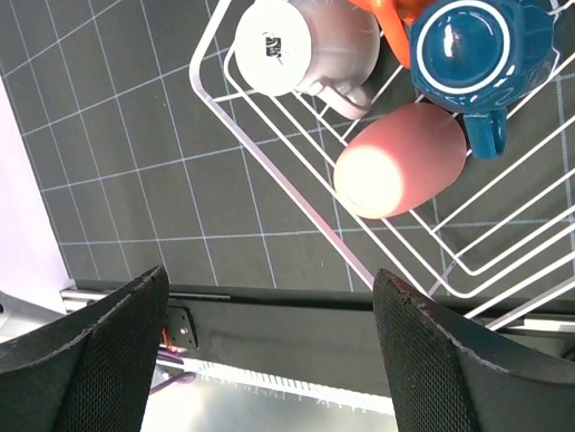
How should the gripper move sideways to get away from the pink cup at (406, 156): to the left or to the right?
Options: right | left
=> left
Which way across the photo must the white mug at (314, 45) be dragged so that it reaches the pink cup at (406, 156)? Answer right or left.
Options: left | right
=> right
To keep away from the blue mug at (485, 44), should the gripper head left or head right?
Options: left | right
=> left
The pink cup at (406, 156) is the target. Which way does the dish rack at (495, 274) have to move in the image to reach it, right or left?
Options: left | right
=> left
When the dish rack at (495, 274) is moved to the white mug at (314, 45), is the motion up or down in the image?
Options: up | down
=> up
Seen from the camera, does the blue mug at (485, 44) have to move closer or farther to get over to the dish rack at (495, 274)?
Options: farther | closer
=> farther
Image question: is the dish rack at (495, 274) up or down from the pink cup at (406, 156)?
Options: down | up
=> down
